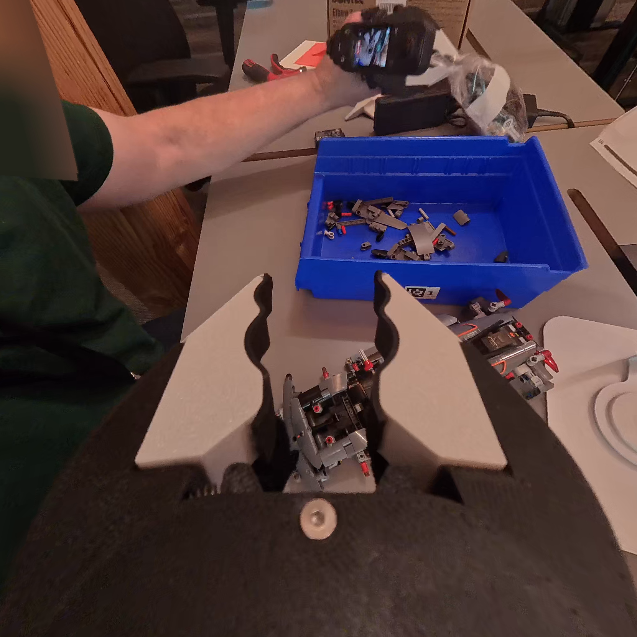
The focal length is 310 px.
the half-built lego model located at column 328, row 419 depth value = 0.315 metres.
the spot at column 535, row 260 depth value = 0.361 metres.
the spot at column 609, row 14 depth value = 2.298 metres.
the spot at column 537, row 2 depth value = 2.466 metres.
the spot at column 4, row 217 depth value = 0.240 metres.
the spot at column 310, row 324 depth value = 0.401 metres.
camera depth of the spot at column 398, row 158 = 0.424 metres.
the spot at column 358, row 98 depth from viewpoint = 0.433 metres.
